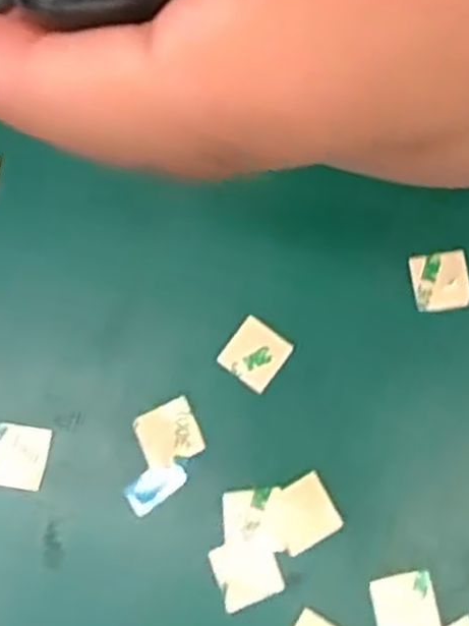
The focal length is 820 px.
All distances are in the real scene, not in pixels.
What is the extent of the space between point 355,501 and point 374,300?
5.3 cm

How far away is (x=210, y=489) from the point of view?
8.75 inches

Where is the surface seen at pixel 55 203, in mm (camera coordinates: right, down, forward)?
(-51, -32, 241)

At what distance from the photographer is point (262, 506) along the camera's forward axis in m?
0.219

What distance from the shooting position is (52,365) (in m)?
0.234

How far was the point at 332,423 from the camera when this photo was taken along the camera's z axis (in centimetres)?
22.1

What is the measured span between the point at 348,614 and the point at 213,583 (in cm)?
3.5

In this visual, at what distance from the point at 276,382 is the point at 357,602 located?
58mm

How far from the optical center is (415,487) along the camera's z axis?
0.707 ft

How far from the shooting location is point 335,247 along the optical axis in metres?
0.228

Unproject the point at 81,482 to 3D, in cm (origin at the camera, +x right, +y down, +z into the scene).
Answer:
(-3.9, 4.4, 22.7)

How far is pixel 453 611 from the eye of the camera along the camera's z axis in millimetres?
209

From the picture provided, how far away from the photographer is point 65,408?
23.1 cm

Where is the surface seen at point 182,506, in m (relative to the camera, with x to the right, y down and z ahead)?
(-0.013, 0.049, 0.223)

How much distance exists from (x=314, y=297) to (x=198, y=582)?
0.078 m

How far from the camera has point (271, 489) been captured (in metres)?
0.220

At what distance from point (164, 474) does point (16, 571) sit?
4.4 centimetres

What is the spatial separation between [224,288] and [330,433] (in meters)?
0.049
